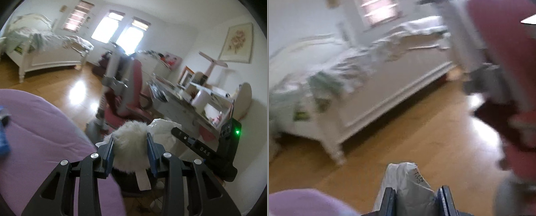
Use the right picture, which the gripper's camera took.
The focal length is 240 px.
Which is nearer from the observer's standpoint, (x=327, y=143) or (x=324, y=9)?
(x=327, y=143)

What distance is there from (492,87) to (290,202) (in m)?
0.54

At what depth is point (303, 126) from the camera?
218.4 cm

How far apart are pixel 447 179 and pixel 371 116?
102.3cm

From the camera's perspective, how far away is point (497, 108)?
615mm

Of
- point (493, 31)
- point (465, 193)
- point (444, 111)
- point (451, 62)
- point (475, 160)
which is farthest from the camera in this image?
point (451, 62)

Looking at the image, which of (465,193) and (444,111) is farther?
(444,111)

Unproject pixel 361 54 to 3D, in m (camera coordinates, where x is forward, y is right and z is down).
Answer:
(2.009, -0.344, -0.461)

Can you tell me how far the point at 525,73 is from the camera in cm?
46.1

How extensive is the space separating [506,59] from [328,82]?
5.097 ft

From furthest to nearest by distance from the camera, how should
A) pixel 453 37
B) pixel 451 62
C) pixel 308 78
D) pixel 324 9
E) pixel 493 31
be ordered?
pixel 324 9
pixel 451 62
pixel 308 78
pixel 453 37
pixel 493 31

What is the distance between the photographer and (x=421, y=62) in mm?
2482

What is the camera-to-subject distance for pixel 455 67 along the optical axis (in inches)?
118.01

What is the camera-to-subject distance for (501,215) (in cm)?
73.9

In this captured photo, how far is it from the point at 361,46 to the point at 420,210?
4.50 meters

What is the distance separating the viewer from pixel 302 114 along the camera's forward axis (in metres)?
2.10

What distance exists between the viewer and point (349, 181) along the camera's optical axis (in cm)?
160.2

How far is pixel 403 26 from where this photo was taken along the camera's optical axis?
2439mm

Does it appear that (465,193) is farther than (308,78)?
No

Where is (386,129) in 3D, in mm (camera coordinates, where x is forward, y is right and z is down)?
(2165, -144, 193)

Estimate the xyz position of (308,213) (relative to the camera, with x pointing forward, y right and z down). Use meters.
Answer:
(0.383, -0.172, 0.185)

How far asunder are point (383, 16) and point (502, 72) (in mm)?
4235

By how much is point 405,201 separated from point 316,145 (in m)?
2.57
